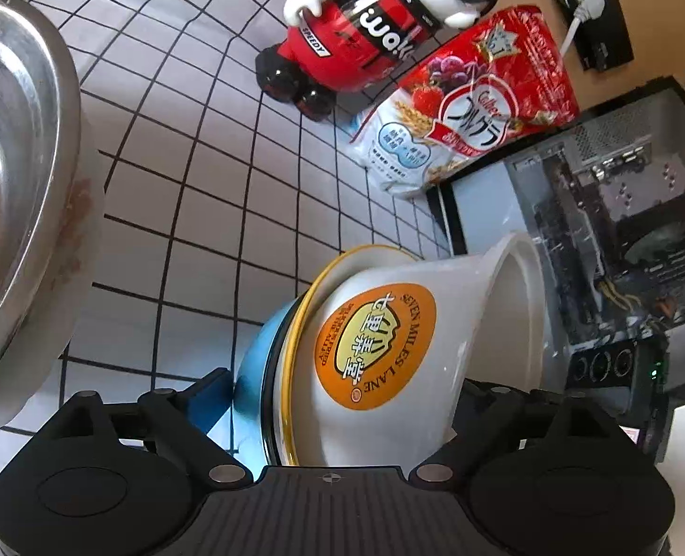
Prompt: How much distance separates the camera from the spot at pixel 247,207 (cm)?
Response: 23.8 cm or so.

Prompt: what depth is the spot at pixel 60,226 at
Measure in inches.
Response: It's roughly 3.0 in from the lens.

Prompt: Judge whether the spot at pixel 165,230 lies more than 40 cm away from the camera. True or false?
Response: False

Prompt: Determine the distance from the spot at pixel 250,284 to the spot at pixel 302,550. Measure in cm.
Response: Estimated: 19.3 cm.

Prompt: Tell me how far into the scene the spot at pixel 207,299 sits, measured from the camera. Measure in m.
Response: It's 0.196 m away.

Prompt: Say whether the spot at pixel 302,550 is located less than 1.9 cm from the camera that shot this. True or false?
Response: False

